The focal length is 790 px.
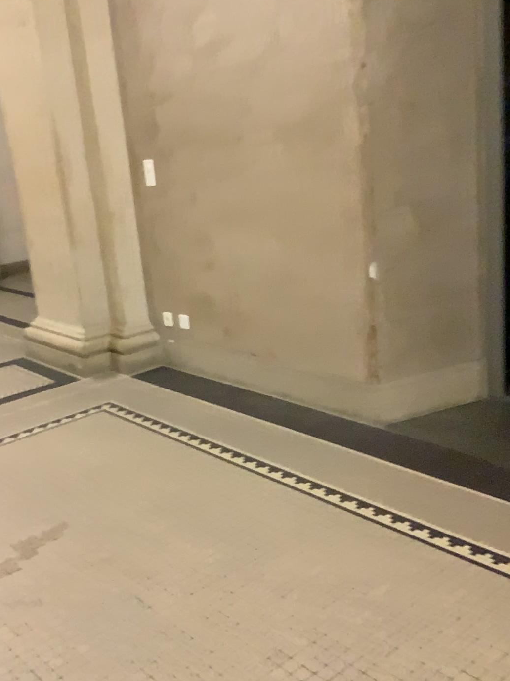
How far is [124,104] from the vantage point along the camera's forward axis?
14.7 ft

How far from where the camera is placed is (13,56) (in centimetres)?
456

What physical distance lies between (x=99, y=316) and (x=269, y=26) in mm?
2065

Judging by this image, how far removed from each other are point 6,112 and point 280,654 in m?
3.75

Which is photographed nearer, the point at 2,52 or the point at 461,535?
the point at 461,535

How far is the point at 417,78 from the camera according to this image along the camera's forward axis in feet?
11.1

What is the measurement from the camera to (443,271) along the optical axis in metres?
3.66

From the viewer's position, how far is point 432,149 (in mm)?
3481

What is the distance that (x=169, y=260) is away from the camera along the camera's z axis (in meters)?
4.54

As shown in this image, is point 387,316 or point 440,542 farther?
point 387,316

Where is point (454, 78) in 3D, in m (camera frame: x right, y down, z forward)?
(0.86, -1.13, 3.45)

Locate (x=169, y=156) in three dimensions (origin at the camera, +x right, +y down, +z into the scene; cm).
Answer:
(-47, -100, 430)

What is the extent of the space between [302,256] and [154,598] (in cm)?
183

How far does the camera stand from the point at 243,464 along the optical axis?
132 inches

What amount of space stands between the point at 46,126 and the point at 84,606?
312cm

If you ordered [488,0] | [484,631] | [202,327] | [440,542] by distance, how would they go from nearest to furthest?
[484,631], [440,542], [488,0], [202,327]

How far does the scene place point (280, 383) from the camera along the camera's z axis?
4.07 m

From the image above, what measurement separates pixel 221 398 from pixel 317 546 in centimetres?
158

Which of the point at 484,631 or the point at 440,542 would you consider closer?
the point at 484,631

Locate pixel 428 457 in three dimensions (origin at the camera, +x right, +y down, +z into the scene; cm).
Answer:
(71, 48, 326)

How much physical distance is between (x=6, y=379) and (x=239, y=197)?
187 centimetres

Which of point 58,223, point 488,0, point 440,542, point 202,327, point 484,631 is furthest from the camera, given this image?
point 58,223

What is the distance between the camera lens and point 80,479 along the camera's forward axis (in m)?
3.32
